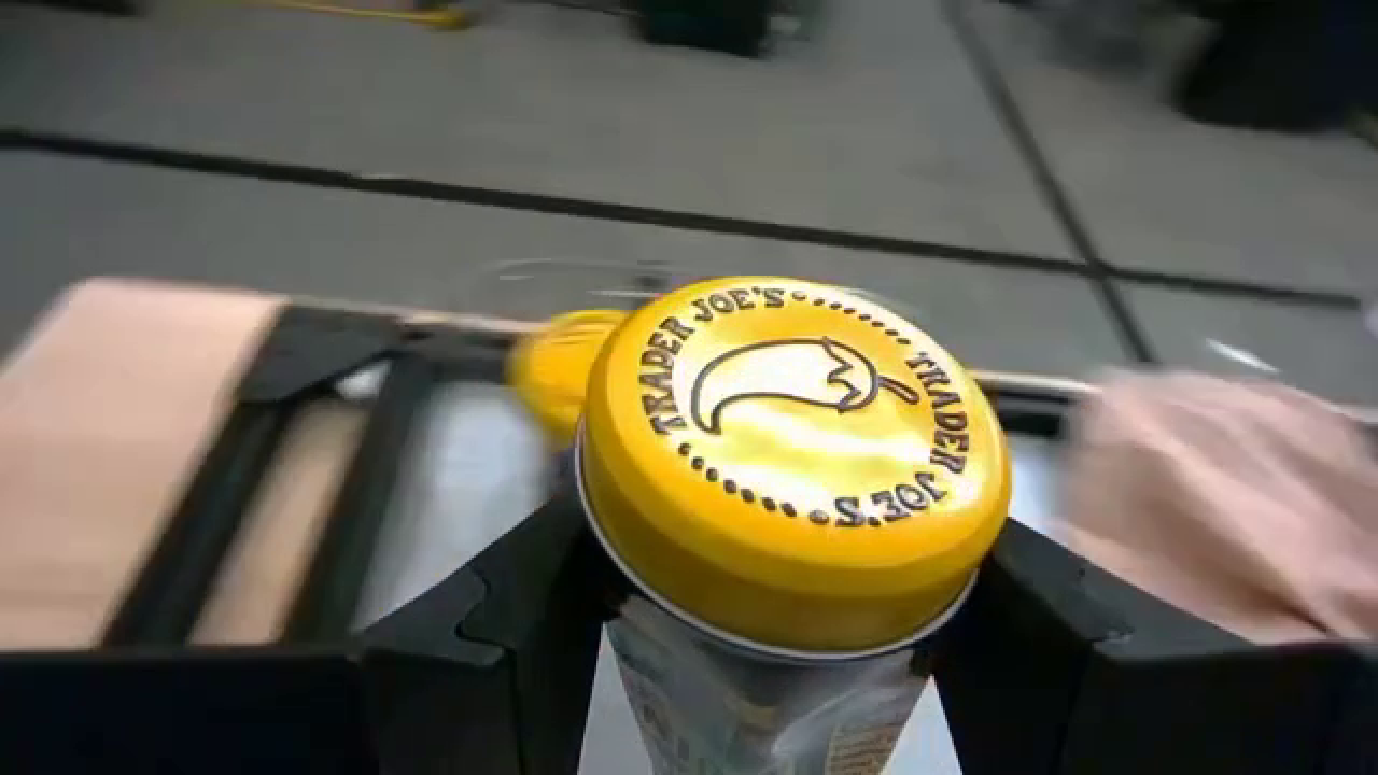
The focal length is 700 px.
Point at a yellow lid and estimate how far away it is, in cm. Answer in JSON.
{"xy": [797, 455], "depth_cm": 7.5}
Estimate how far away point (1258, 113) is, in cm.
279.5
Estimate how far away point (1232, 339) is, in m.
1.917
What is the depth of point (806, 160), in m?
2.194
